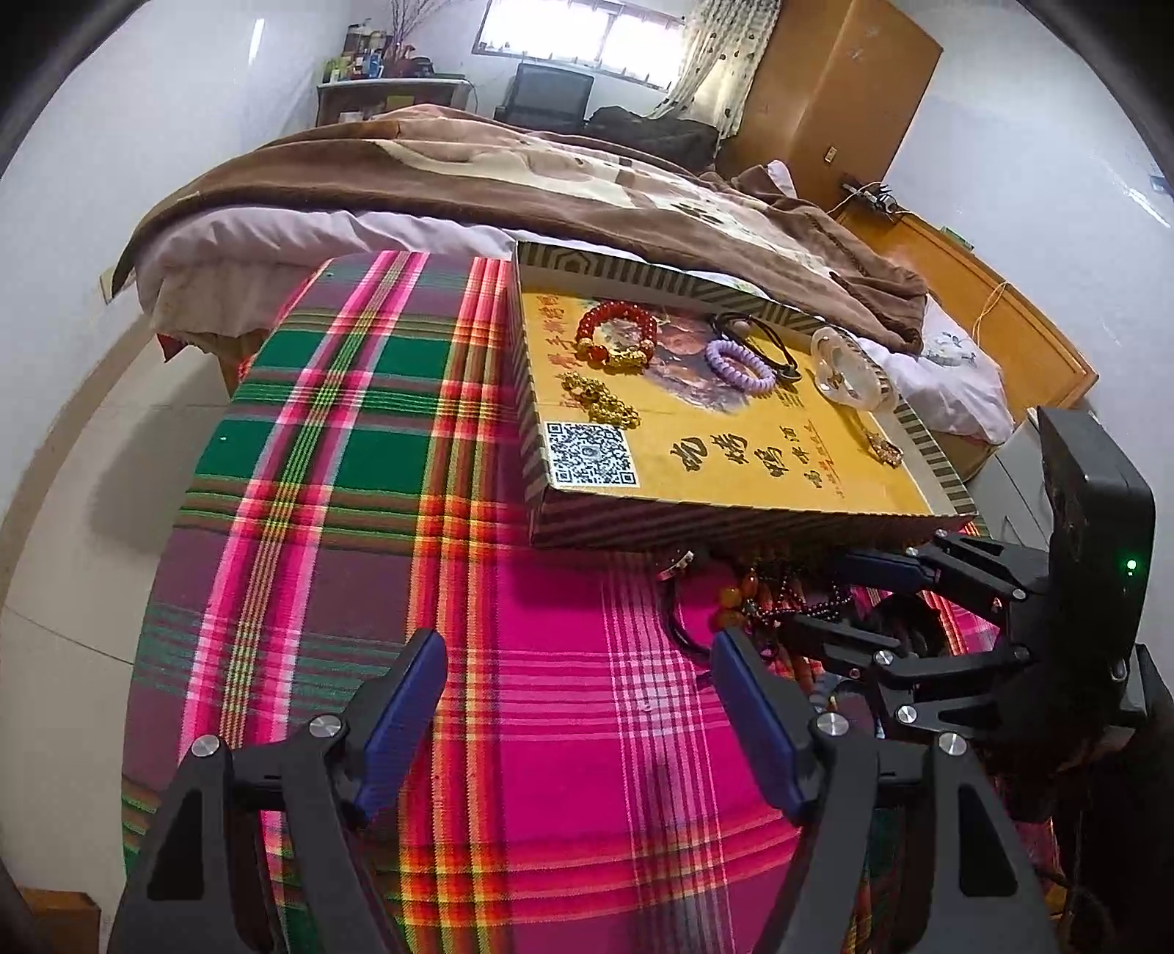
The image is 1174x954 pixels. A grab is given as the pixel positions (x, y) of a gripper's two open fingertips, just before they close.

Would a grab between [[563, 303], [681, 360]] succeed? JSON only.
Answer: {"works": true}

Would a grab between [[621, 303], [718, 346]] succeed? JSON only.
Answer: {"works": false, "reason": "slips"}

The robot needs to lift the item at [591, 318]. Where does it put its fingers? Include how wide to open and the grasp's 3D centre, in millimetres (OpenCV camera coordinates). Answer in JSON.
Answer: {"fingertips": [[569, 312], [667, 356]], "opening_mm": 70, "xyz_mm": [23, -116, 273]}

